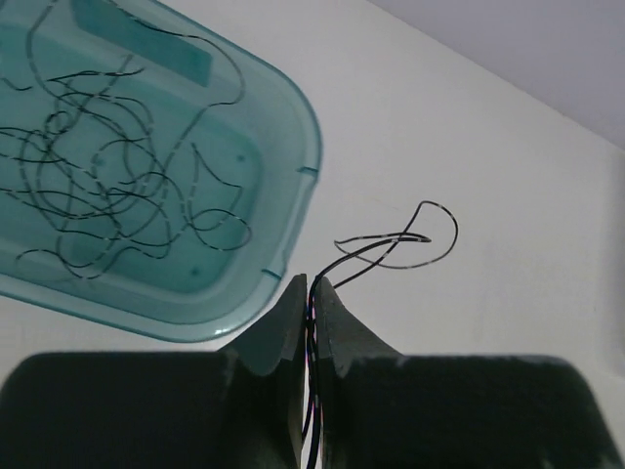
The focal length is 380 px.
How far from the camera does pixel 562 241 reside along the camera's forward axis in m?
0.566

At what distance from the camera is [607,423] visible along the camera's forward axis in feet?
1.790

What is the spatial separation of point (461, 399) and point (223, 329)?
0.944ft

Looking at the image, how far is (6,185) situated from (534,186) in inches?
25.12

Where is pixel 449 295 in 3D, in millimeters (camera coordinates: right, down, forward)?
(170, 69, 480)

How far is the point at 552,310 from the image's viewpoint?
0.539 meters

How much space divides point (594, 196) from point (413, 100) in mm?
351

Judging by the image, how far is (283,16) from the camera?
17.87 inches

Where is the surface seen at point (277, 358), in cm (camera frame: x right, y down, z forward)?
(-0.7, 2.2, 7.3)

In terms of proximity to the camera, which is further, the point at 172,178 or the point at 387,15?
the point at 387,15

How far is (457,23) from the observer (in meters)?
0.499

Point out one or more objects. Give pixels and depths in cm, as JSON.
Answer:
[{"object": "teal tray", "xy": [284, 147], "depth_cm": 37.8}]

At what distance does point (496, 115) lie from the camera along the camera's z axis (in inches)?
21.81

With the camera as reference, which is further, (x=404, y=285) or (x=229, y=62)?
(x=404, y=285)

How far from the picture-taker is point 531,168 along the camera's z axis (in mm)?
564

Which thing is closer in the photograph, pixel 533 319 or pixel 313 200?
pixel 313 200

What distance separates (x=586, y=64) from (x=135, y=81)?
0.565 meters

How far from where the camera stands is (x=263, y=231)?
37.0 centimetres
